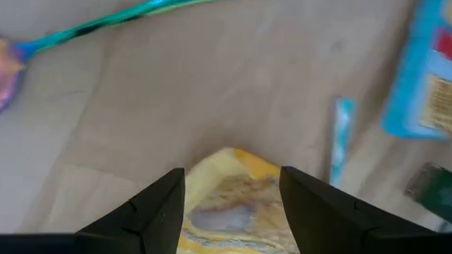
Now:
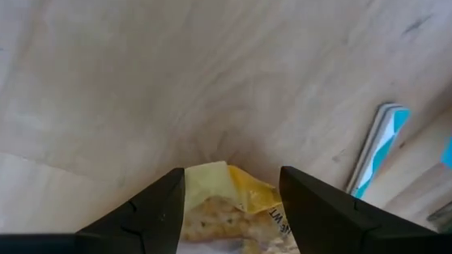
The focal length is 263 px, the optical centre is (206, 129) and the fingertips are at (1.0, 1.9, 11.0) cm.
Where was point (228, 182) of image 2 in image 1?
[236, 163]
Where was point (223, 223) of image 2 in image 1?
[237, 194]
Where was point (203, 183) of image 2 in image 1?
[219, 167]
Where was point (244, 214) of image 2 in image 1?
[252, 186]
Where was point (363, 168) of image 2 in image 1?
[334, 151]
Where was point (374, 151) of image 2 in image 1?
[337, 135]
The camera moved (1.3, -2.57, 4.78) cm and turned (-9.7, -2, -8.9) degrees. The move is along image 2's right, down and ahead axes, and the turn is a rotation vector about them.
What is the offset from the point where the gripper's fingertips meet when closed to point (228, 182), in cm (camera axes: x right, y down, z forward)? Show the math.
Match in image 1: (236, 163)
Lens distortion: small
Without the rotation = (236, 163) rotated by (9.7, 2, 8.9) degrees = (243, 123)
Shift in y = 123 - 182 = -59 px
Pixels from centre = 123 - 129 = -6 px
Depth = (focal length * move down - pixels from centre * move ahead) / shift = (263 * (-2.57) - (-6) * 4.78) / (-59) = (-675.91 - (-28.68)) / (-59) = -647.23 / (-59) = 11.0 cm
Right of the camera = (x - centre x) * depth / focal length = (228 - 206) * 11.0 / 263 = 0.9 cm
Down from the camera = (y - centre y) * depth / focal length = (182 - 129) * 11.0 / 263 = 2.2 cm
From the fingertips = (right, down, depth) - fingertips = (0.9, 2.2, 11.0) - (1.0, 1.9, 11.0) = (-0.1, 0.3, 0.0) cm
Would closing now pinch that exact spot? yes
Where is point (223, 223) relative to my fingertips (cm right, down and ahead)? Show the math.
Match in image 1: (237, 194)
Lens distortion: small
Without the rotation = (237, 194) rotated by (9.7, 2, 8.9) degrees = (239, 153)
Shift in y = 153 - 223 = -70 px
Pixels from centre = 153 - 129 = 24 px
Depth = (focal length * move down - pixels from centre * move ahead) / shift = (263 * (-2.57) - 24 * 4.78) / (-70) = (-675.91 - 114.72) / (-70) = -790.63 / (-70) = 11.3 cm
Right of the camera = (x - centre x) * depth / focal length = (223 - 206) * 11.3 / 263 = 0.7 cm
Down from the camera = (y - centre y) * depth / focal length = (223 - 129) * 11.3 / 263 = 4.0 cm
From the fingertips = (right, down, depth) - fingertips = (0.7, 4.0, 11.3) - (1.0, 1.9, 11.0) = (-0.3, 2.1, 0.3) cm
Would closing now pinch that exact spot? no
